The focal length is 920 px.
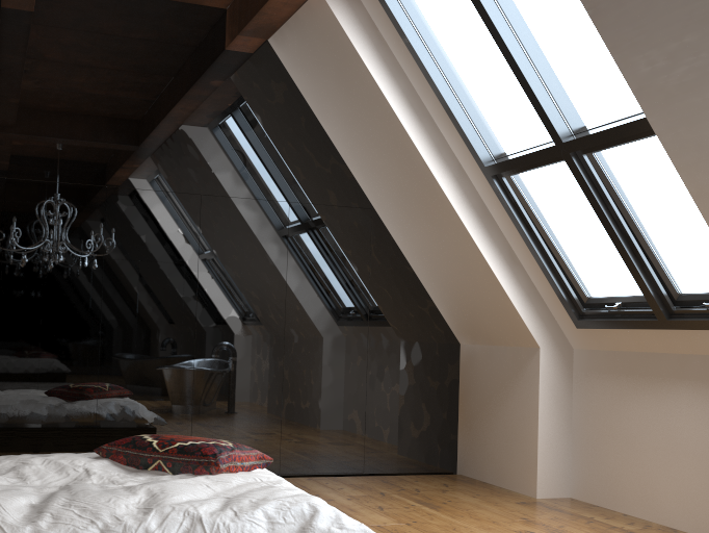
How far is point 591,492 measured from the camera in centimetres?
606

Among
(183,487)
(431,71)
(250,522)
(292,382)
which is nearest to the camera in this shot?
(250,522)

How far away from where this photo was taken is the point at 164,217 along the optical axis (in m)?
6.42

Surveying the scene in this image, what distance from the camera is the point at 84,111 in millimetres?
6250

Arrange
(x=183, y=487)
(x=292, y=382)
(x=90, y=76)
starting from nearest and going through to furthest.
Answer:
(x=183, y=487) → (x=90, y=76) → (x=292, y=382)

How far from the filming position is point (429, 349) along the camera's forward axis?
23.4ft

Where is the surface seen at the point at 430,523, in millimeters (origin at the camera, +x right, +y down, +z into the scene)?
(429, 1444, 5192)

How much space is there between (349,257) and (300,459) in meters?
1.54

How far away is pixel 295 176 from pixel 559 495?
114 inches

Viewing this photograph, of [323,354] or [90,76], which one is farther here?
[323,354]

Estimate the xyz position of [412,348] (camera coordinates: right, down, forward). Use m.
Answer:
(0.44, 0.63, 7.09)

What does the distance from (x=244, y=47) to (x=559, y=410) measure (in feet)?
11.0

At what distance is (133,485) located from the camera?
364cm

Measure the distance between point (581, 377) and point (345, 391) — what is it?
1.71 metres

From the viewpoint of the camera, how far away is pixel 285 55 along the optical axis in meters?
6.71

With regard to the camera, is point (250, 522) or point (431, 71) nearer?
point (250, 522)

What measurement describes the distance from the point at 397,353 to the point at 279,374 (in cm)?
96

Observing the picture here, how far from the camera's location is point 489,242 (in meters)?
6.13

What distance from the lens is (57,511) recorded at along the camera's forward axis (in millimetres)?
3164

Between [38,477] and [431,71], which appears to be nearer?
[38,477]

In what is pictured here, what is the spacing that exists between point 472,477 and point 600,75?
3.43m

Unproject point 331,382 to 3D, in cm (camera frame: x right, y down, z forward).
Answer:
(-17, 86, 682)

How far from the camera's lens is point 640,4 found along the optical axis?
3824 mm
